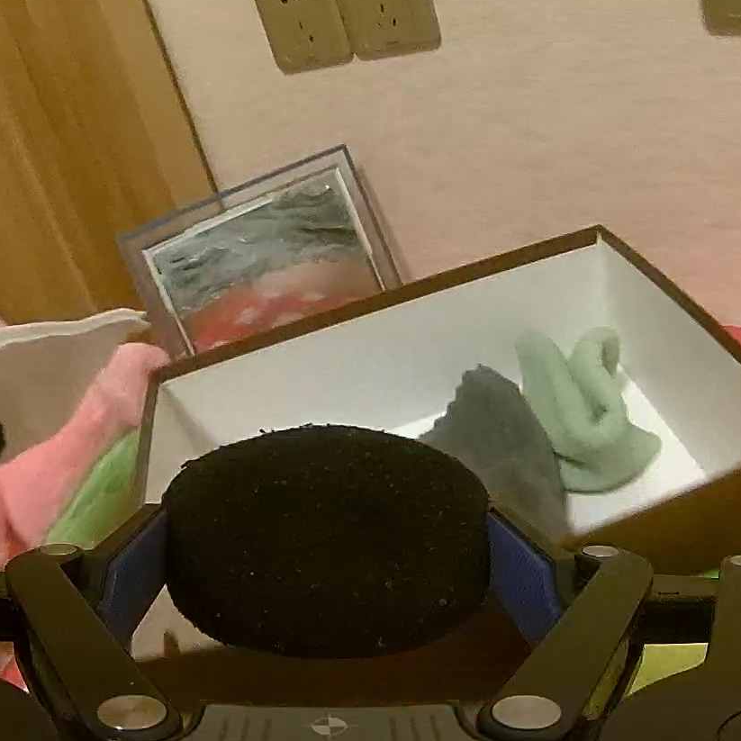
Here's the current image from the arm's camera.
Q1. camera to the green cloth at column 96, row 508 distance pls
Measure in m.
A1. 0.451 m.

Q2. Who is nearer to the camera, the round black sponge or the box at column 382, row 362?
A2. The round black sponge.

Q3. What is the depth value of the grey cloth at column 487, row 427 in m?
A3. 0.419 m.

Q4. How wide is the round black sponge where the fingers would close on it in m?
A4. 0.063 m.

